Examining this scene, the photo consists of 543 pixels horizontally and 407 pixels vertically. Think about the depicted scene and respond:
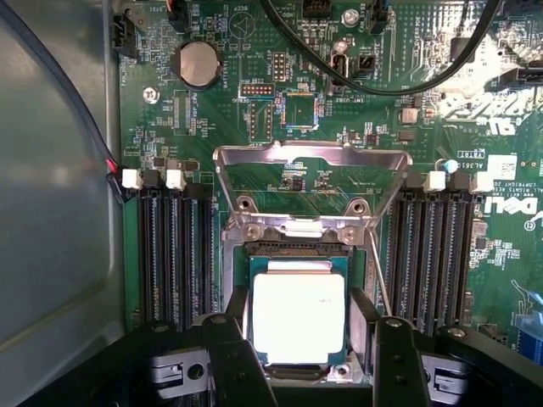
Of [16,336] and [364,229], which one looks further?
[364,229]

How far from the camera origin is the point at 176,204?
0.544 feet

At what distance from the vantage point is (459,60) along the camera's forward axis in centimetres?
14.4

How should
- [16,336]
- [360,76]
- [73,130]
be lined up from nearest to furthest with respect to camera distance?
1. [16,336]
2. [73,130]
3. [360,76]

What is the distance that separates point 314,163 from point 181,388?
11.1cm

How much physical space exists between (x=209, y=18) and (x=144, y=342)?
145 mm

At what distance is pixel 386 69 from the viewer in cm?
15.6

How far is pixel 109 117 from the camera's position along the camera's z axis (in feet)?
0.530

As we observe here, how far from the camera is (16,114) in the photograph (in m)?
0.108

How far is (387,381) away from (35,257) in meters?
0.121

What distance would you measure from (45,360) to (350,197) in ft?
0.476

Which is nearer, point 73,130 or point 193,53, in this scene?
point 73,130

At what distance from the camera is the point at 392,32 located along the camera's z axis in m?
0.154

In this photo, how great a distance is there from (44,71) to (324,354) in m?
0.157

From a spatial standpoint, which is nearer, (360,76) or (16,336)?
(16,336)

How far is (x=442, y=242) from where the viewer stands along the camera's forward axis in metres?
0.161

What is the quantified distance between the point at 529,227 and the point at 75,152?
21.2 centimetres

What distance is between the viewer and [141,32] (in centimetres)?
16.2

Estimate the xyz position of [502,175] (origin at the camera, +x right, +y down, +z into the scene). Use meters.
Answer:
(0.111, -0.015, 0.159)

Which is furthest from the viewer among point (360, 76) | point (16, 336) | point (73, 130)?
point (360, 76)

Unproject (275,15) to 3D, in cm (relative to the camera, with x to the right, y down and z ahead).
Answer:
(0.2, -7.5, 13.0)

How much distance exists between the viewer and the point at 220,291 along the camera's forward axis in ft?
0.568

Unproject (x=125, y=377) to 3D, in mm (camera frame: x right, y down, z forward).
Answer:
(-37, 43, 84)
